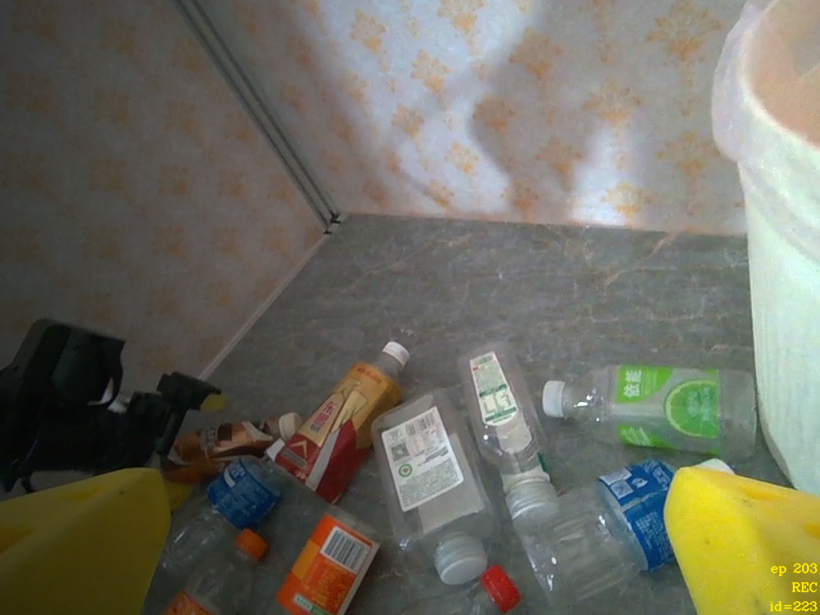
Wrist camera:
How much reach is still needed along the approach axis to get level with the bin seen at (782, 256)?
The gripper's remaining advance to be level with the bin seen at (782, 256) is 141 millimeters.

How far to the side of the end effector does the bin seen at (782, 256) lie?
The arm's lateral step to align the jaws with the bin seen at (782, 256) is 164 millimeters right.

